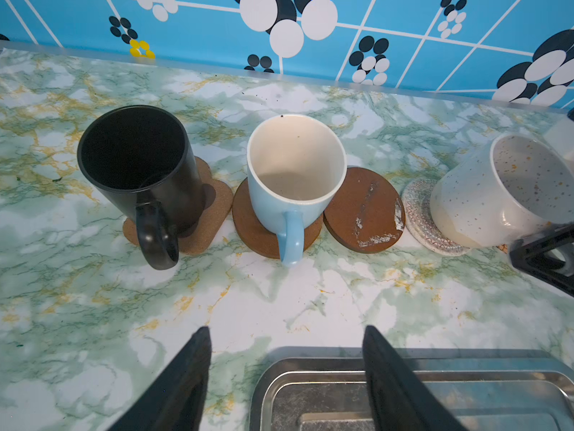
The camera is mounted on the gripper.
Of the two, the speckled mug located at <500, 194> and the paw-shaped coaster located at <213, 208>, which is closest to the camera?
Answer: It looks like the speckled mug is nearer.
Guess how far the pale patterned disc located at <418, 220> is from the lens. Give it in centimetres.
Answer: Its depth is about 31.4 cm.
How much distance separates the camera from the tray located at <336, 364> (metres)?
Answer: The depth is 0.242 m.
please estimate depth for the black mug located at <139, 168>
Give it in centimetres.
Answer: Approximately 24.6 cm.
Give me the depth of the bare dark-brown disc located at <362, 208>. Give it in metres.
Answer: Estimated at 0.305 m.
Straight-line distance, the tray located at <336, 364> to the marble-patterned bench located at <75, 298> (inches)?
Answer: I get 10.2 in.
